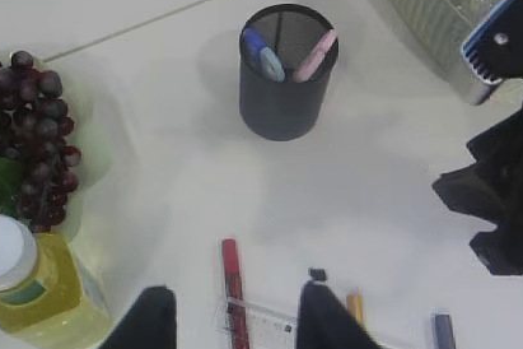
1. How far apart are the fingertips and the ruler at (271, 330)?
A: 420 millimetres
B: 182 millimetres
C: 639 millimetres
D: 277 millimetres
A
